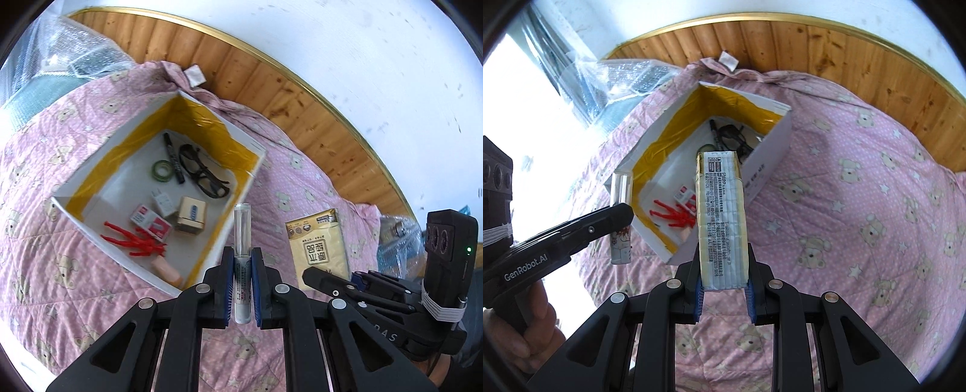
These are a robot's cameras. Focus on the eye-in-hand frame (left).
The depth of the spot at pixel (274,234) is 435 millimeters.
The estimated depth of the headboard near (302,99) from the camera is 445 millimeters.
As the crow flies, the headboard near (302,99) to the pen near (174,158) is 380 millimeters.
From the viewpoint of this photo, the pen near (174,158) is 369 millimeters away.
